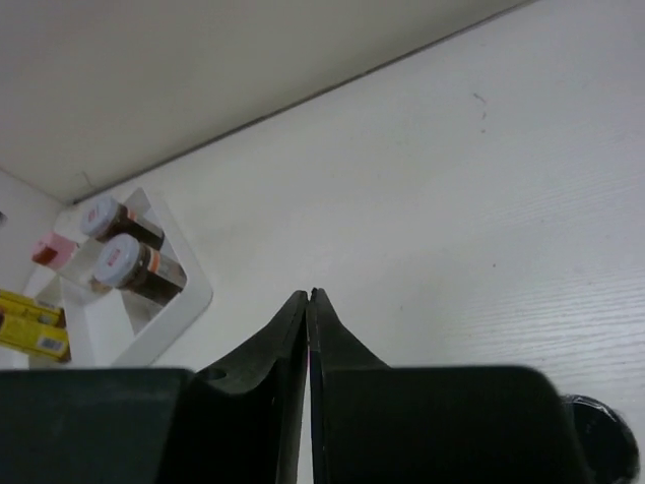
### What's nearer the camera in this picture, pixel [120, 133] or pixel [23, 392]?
pixel [23, 392]

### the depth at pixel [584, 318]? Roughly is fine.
approximately 28 cm

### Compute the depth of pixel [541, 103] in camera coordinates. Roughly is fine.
approximately 39 cm

